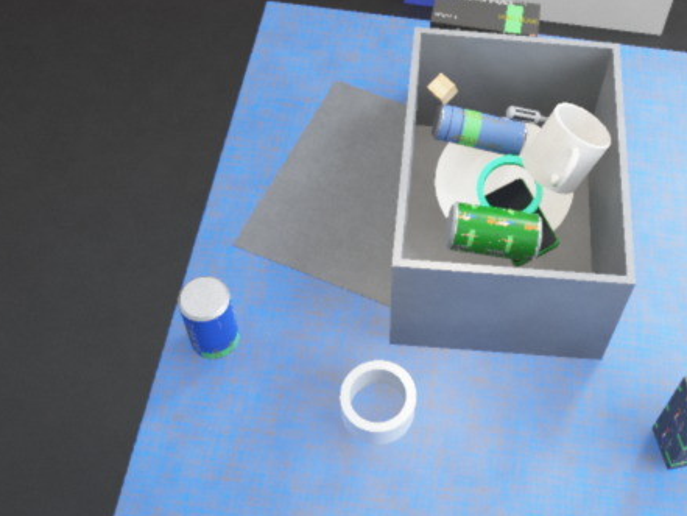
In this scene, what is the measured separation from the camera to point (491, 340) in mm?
1368

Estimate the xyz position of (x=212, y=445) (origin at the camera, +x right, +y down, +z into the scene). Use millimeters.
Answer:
(-169, 242, 1346)

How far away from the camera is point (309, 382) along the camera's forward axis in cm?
138.5

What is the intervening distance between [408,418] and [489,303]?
18.6 centimetres

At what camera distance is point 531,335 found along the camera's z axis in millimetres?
1344

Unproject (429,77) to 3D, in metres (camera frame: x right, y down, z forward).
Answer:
(0.129, -0.275, 1.496)

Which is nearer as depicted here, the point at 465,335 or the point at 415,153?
the point at 465,335

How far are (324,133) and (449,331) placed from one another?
424 mm

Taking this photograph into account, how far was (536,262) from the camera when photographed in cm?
146.6

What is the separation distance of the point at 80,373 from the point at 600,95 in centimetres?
147.1

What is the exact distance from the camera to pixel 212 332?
1.336m

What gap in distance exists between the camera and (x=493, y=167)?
4.575 feet

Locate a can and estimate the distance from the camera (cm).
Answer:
(479, 131), 142.2 cm

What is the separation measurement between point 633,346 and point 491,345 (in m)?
0.207

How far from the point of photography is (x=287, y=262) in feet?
4.857

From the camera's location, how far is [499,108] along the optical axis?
5.053ft
